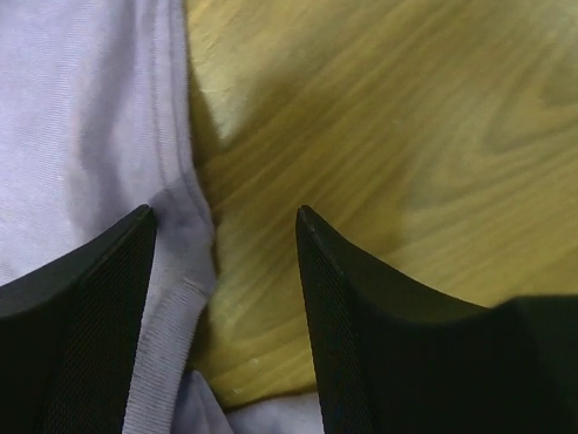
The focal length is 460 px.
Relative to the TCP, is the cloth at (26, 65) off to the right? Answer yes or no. No
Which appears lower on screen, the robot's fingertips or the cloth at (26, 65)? The robot's fingertips
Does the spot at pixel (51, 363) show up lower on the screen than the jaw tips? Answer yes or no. Yes
